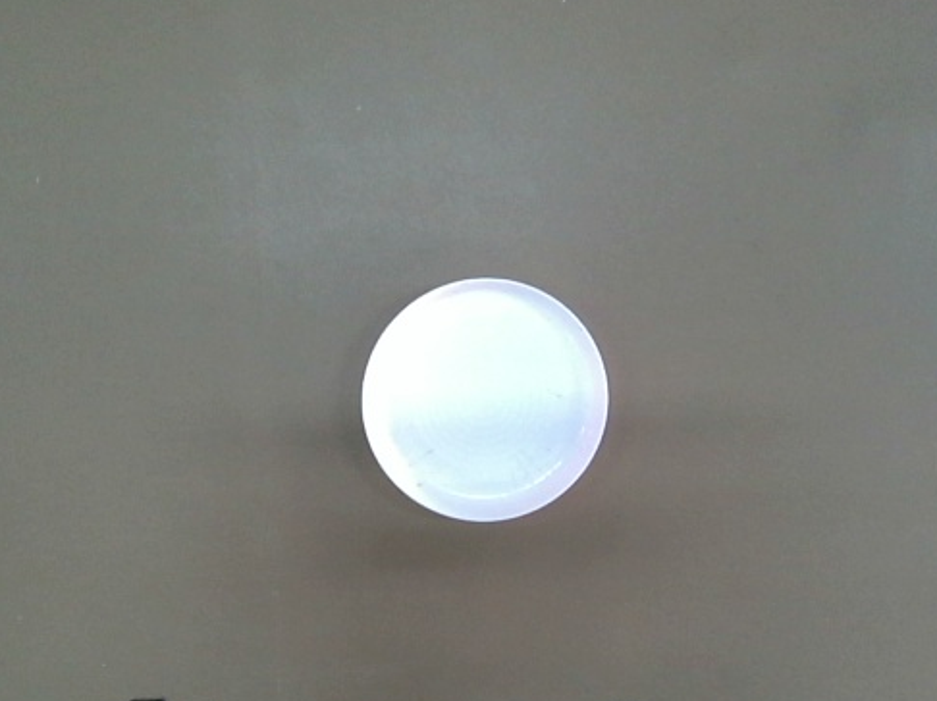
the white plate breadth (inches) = 7.2
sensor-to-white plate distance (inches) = 22.4
